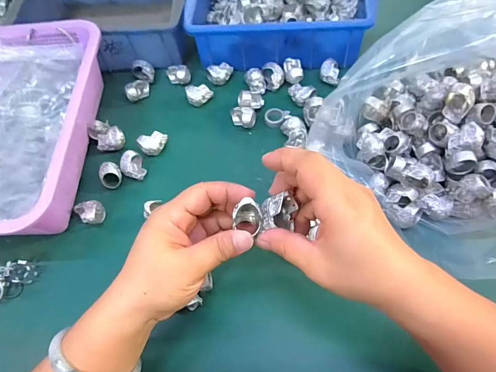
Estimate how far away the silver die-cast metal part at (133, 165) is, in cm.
40.4
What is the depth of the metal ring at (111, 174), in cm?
40.0
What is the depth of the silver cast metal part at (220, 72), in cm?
46.4
